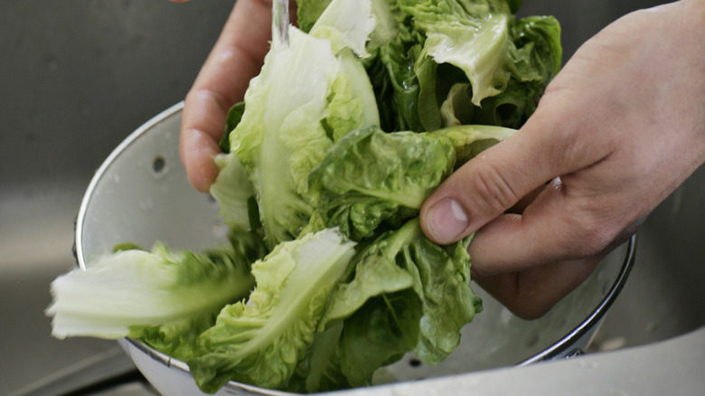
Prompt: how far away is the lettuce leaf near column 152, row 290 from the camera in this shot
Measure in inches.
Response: about 16.4 inches

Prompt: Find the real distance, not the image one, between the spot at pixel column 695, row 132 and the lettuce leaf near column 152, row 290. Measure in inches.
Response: about 9.4 inches

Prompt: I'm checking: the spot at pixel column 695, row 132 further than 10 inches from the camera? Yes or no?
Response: yes

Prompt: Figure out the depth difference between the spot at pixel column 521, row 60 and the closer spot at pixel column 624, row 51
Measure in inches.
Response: about 2.8 inches

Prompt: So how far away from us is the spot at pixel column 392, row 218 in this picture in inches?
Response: about 16.7 inches

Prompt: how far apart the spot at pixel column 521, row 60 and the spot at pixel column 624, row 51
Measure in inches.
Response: about 3.1 inches

